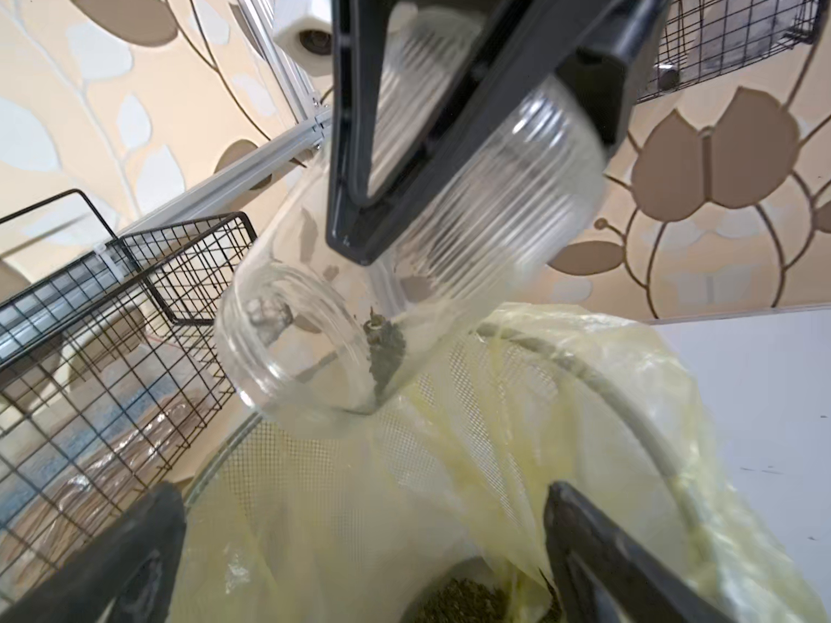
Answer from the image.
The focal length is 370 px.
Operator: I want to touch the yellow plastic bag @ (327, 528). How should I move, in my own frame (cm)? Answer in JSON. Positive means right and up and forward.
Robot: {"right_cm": -2.9, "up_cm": -19.8, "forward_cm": 11.8}
